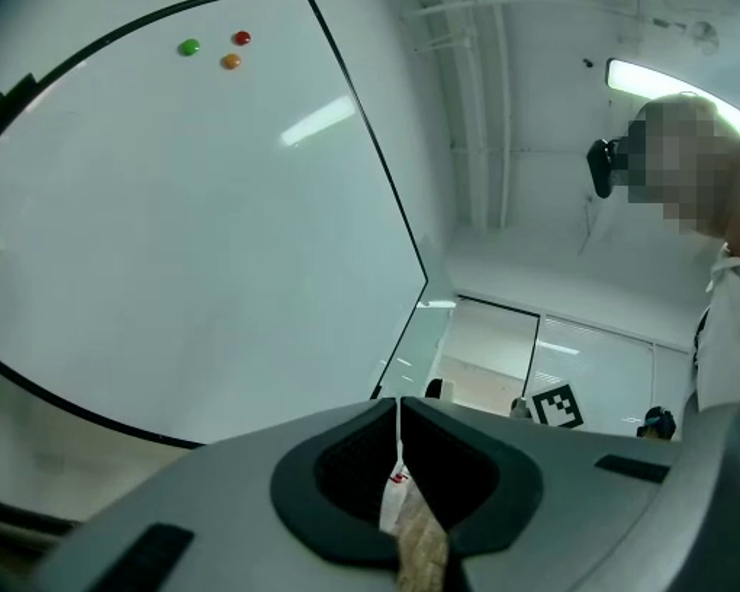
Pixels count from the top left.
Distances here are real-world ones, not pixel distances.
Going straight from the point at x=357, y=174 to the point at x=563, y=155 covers 235.2cm.
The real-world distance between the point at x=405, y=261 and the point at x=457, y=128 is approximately 196.2cm.
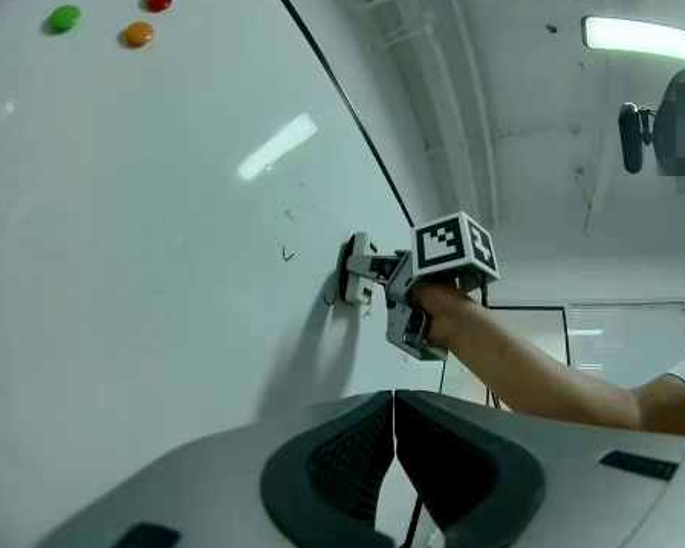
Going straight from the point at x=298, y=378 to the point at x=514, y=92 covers 244.8cm.
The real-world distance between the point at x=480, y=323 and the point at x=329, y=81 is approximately 46.4cm.
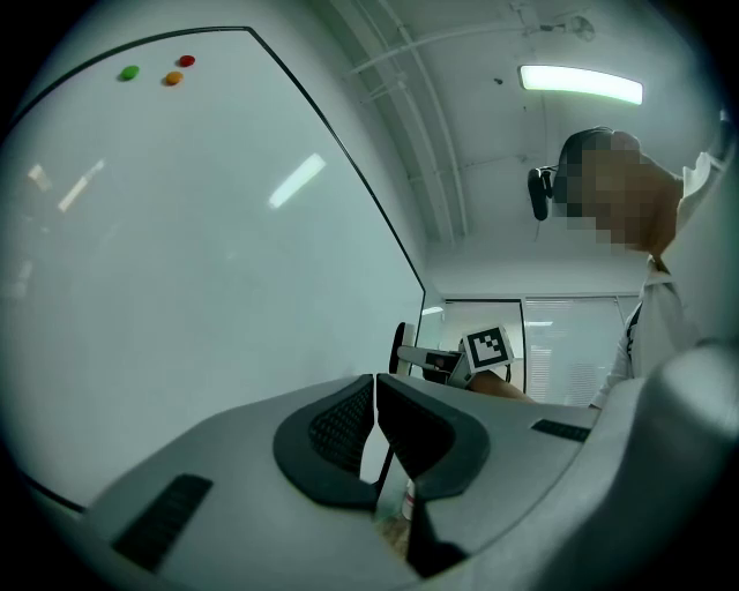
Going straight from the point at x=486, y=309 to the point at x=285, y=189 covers 223.6cm.
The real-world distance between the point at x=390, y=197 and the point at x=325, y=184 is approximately 140.0cm.
